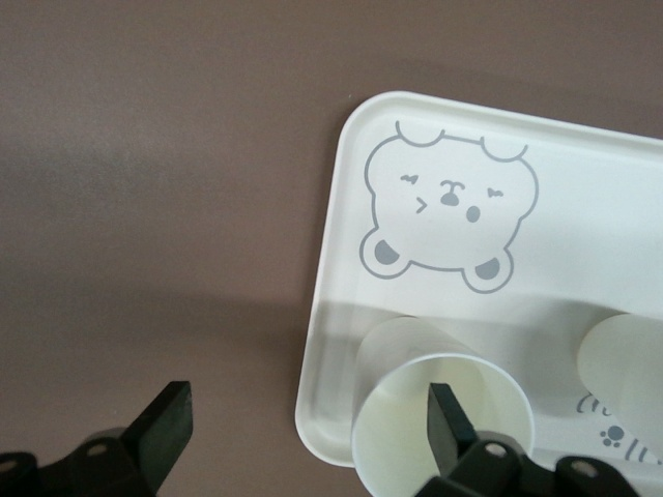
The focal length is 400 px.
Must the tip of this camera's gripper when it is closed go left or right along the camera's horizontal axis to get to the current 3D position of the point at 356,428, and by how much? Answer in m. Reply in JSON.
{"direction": "right", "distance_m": 0.019}

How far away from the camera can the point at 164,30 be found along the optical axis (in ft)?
0.714

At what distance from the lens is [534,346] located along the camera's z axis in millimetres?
249

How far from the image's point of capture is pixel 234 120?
0.225 m

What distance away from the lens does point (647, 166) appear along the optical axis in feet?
0.771

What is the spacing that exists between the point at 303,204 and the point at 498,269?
12.3cm

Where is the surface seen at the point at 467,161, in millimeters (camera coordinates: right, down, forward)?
(76, -53, 230)

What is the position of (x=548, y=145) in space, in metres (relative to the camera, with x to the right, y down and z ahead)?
(0.124, -0.062, 0.231)

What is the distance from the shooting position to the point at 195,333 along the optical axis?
0.242m

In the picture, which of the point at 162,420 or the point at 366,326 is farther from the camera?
the point at 366,326

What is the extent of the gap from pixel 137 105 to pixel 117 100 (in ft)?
0.036

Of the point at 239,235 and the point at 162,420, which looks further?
the point at 239,235

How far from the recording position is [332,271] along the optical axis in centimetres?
23.6

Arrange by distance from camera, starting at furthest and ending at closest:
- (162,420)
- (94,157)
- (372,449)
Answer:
(94,157)
(372,449)
(162,420)

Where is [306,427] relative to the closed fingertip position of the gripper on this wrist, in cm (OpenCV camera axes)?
(-0.7, 4.3, 7.8)

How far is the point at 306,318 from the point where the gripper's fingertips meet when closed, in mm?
82

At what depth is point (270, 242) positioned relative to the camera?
0.774ft

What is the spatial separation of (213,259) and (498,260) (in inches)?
6.66

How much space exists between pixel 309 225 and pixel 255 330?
72 millimetres

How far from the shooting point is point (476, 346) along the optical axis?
0.808 ft

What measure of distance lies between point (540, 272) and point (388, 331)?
10.2 centimetres

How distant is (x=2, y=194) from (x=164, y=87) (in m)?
0.111

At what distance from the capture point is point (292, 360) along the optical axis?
246 millimetres

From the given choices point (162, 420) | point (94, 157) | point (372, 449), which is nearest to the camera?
point (162, 420)

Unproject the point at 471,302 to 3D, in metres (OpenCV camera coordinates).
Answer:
(0.083, 0.030, 0.243)

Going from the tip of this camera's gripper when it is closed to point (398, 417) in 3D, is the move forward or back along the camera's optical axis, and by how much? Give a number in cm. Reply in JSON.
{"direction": "forward", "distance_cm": 6.9}

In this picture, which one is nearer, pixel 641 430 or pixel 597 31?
pixel 641 430
